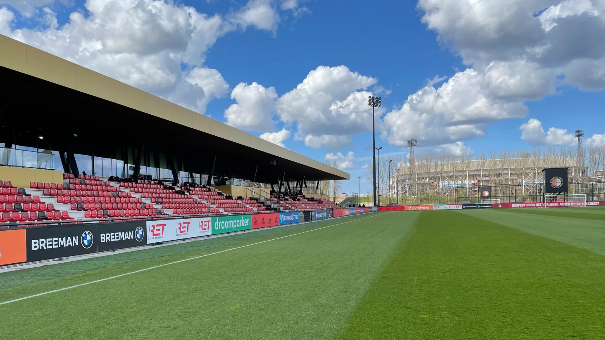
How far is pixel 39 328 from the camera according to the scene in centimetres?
490

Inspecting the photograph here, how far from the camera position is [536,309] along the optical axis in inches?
198

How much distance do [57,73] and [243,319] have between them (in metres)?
13.2

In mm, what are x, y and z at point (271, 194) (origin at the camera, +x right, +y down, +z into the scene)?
(-3807, 2982, 45539)

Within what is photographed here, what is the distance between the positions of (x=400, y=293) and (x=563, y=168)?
5482cm

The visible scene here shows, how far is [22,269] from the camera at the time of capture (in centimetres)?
977

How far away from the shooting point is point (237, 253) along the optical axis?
11.8m

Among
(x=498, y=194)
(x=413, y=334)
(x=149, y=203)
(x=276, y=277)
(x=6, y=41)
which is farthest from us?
(x=498, y=194)

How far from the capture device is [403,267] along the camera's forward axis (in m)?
8.41

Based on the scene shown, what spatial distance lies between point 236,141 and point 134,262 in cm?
1792

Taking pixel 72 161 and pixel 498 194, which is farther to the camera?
pixel 498 194

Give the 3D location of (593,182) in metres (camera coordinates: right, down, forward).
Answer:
(48.89, 2.11, 63.04)

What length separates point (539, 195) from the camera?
5913 cm

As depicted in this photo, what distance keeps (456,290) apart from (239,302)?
353 cm

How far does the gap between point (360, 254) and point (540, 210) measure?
1641 inches

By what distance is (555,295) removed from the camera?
225 inches

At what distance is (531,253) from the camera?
10.0 metres

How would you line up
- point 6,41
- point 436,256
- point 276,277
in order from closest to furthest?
point 276,277 → point 436,256 → point 6,41

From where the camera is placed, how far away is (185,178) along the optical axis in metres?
35.4

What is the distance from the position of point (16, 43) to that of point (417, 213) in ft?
136

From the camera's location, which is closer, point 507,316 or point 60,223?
point 507,316

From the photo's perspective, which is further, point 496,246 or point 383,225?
point 383,225

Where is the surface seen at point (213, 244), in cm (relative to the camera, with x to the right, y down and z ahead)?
(-357, 297, 1497)
